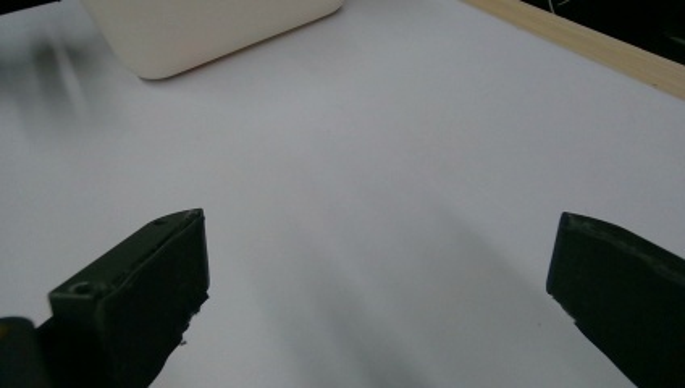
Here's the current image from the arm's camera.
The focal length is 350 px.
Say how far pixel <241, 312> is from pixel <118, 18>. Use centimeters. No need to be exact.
25 centimeters
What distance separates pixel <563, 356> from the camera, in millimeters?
170 millimeters
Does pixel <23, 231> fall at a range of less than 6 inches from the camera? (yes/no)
no
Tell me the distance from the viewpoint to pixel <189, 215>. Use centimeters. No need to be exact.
8 centimeters
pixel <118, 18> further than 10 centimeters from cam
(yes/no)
yes
